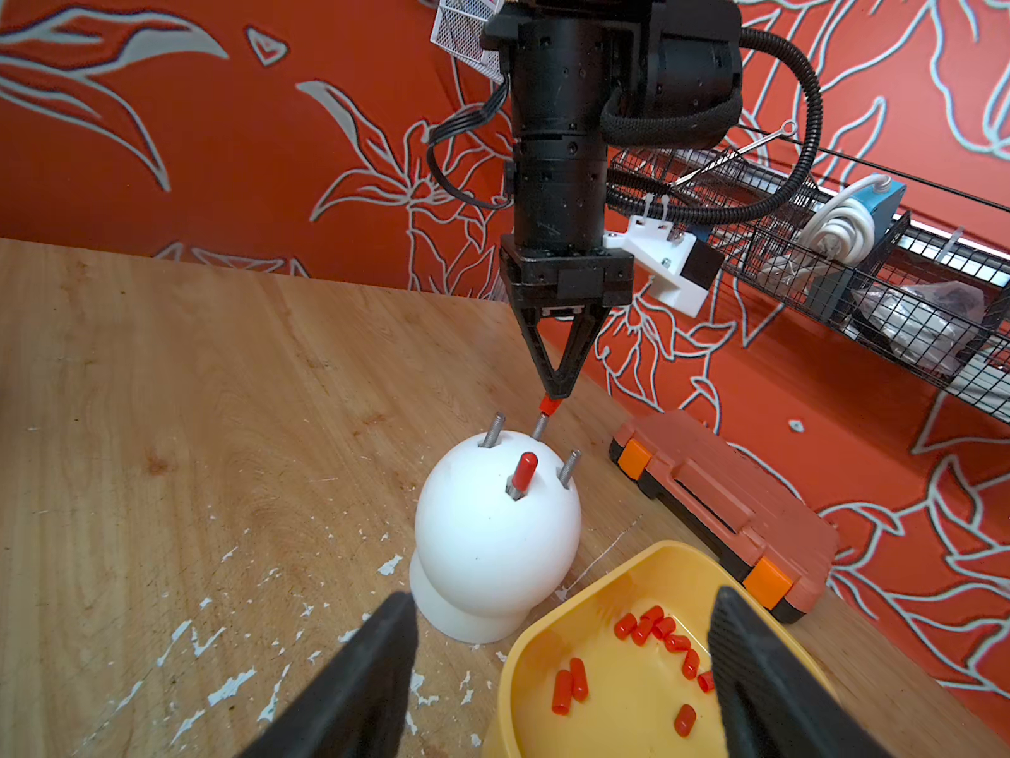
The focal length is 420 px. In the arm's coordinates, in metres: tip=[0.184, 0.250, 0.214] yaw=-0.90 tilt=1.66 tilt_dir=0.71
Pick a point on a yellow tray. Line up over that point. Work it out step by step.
Yellow tray: pixel (620, 722)
Going straight down, the gripper lands: below the image
Gap right in the image ≈ 0.130 m
Gap up in the image ≈ 0.120 m
Image right, in the arm's axes = (cos(yaw), sin(yaw)) = (cos(-0.90), sin(-0.90)) = (0.622, -0.783)
Image up, in the arm's axes = (-sin(yaw), cos(yaw)) = (0.783, 0.622)
Move = gap right × image right + gap up × image up = 0.130 × (0.622, -0.783) + 0.120 × (0.783, 0.622) = (0.175, -0.027) m
Target = tip + move = (0.184, 0.250) + (0.175, -0.027) = (0.359, 0.223) m
Distance to move = √(0.175² + (-0.027)²) = 0.177 m
Already lined up (within 0.02 m)? 0.177 ≥ 0.02, so no
